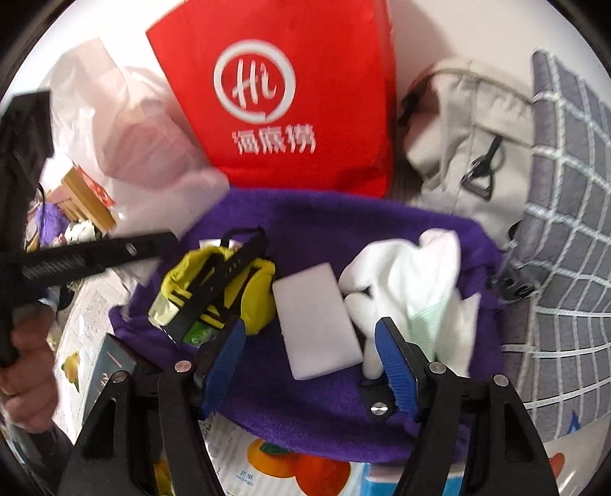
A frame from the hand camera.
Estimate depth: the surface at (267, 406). 145 mm
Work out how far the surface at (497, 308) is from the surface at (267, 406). 186 mm
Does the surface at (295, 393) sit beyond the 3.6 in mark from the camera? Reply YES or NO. YES
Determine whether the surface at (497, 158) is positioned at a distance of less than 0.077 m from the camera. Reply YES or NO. NO
